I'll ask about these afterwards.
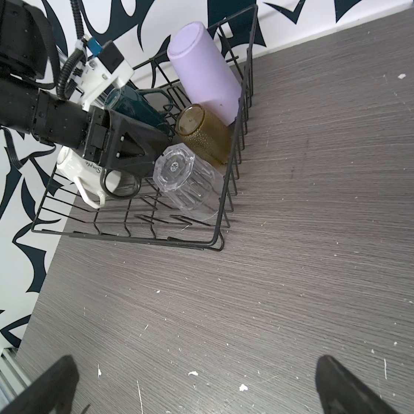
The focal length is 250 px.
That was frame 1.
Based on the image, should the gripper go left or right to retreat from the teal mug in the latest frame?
right
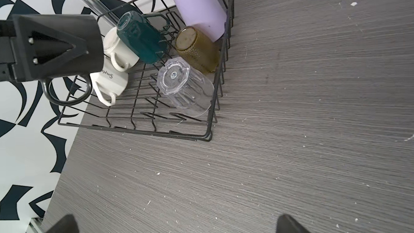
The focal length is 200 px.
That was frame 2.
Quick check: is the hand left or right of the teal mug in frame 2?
right
